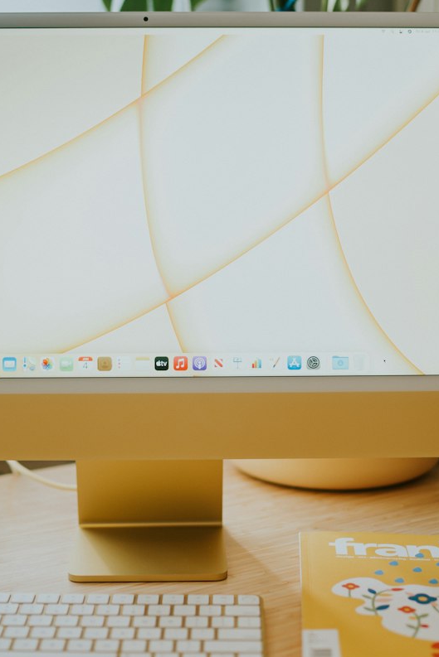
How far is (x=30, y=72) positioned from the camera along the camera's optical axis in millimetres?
806

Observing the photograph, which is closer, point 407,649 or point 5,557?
point 407,649

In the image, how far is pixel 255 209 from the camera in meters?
0.82

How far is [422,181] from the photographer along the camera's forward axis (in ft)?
2.71

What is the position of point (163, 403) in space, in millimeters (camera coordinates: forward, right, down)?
(825, -48, 63)

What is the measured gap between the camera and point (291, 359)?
0.83 meters

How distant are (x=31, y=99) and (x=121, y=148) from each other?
0.09m

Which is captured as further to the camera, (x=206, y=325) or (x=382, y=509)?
(x=382, y=509)

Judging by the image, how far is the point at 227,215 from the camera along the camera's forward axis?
2.69 ft

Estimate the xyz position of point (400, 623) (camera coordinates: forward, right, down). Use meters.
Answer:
(0.75, 0.14, 0.22)

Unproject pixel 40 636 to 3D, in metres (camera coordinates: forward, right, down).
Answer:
(0.73, -0.13, 0.23)

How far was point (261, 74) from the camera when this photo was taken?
81cm

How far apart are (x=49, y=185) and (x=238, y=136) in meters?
0.17

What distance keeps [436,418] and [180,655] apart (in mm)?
294

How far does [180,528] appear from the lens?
35.9 inches

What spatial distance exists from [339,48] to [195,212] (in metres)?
0.19

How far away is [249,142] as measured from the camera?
82cm

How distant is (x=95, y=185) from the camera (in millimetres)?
813

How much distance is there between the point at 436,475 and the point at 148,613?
1.53 ft

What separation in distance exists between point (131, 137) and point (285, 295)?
0.62ft
